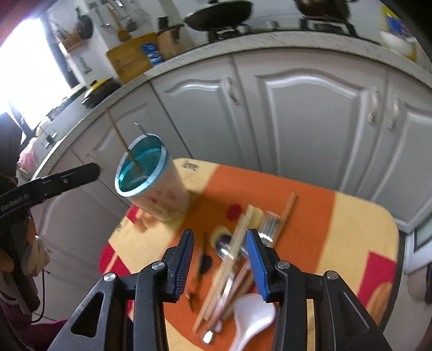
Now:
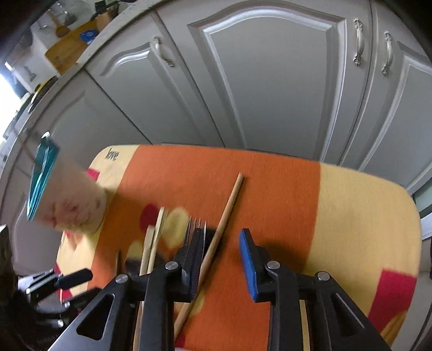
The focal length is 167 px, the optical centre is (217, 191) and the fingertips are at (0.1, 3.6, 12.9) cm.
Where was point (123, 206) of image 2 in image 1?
[207, 204]
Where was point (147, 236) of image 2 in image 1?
[240, 220]
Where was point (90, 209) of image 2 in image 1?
[180, 201]
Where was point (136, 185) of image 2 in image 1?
[218, 191]
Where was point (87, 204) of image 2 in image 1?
[180, 197]
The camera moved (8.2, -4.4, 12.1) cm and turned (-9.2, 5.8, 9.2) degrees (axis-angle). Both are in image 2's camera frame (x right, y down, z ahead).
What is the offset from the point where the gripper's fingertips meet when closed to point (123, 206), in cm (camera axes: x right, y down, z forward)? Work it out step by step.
In image 1: (207, 204)
Lens distortion: too large to triangulate
Estimated depth ≈ 20.6 cm
Right of the camera ≈ -13.2 cm
Down from the camera ≈ 2.1 cm
Offset = (right, down, depth) - fingertips = (-13.2, 2.1, 20.6) - (0.1, 3.6, 12.9) = (-13.3, -1.5, 7.7) cm
Would the fingertips close on that exact spot? no
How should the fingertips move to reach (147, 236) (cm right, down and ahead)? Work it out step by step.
In image 1: (240, 220)
Lens distortion: too large to triangulate
Estimated depth ≈ 14.6 cm
Right of the camera ≈ -6.8 cm
Down from the camera ≈ 4.4 cm
Offset = (right, down, depth) - fingertips = (-6.8, 4.4, 14.6) - (0.1, 3.6, 12.9) = (-6.9, 0.8, 1.7) cm
Would the fingertips close on that exact spot? no
